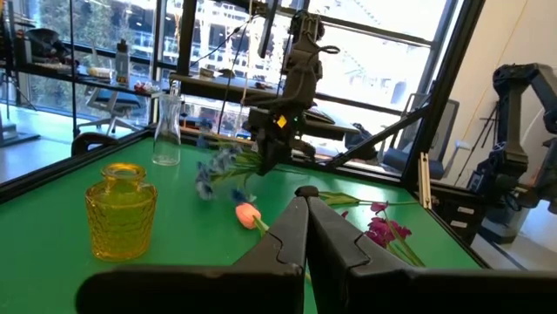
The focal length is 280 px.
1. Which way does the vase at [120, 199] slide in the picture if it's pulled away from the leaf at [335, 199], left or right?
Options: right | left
left
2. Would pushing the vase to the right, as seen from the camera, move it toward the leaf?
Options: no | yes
yes
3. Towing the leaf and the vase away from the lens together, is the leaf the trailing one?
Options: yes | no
no
